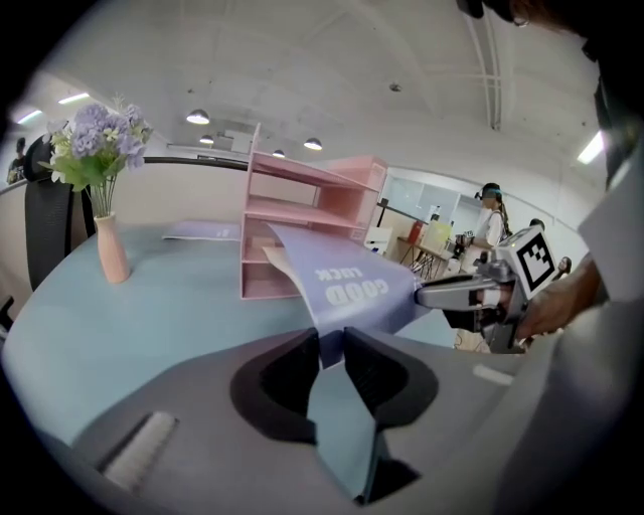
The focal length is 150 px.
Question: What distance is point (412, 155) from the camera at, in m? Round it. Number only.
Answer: 2.91

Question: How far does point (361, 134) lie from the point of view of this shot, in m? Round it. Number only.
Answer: 3.63

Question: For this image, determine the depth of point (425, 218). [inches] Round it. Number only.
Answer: 167

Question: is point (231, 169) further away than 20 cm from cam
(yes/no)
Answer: yes

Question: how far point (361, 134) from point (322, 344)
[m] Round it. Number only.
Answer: 5.11

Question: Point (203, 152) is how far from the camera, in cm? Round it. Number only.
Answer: 437

